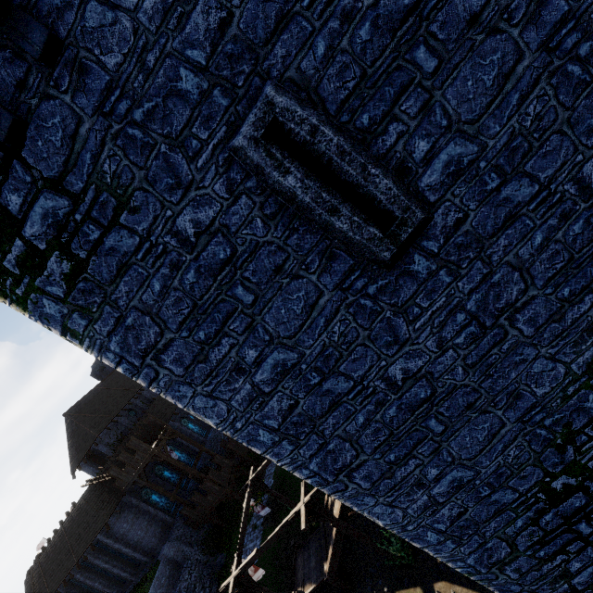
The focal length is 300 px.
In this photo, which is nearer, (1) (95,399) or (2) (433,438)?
(2) (433,438)

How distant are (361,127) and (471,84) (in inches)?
51.3

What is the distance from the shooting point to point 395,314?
13.6ft

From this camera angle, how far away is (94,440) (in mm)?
35188

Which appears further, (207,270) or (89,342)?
(89,342)

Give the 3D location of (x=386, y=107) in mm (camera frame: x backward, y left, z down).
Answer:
(-3465, -1056, -2203)

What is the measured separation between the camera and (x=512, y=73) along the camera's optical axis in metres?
3.37

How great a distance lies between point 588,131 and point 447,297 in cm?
250

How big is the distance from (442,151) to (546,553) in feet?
23.7

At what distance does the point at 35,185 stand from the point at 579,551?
10.5 metres

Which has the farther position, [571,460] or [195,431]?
[195,431]

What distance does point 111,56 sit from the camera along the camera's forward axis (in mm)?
3336

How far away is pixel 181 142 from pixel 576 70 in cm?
462

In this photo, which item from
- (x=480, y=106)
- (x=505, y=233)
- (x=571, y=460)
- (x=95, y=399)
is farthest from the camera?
(x=95, y=399)

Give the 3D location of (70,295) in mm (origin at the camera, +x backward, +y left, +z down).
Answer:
(-4090, 3112, -19)

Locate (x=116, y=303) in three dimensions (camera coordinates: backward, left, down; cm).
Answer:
(-412, 250, 10)

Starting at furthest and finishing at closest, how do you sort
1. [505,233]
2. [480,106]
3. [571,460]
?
[571,460] → [505,233] → [480,106]

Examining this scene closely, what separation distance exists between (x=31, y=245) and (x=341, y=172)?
4.11 meters

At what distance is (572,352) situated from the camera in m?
4.31

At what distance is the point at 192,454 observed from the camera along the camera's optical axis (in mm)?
38000

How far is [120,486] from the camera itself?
1128 inches

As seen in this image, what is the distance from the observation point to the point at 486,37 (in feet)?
10.8

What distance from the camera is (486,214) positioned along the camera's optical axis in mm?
3787
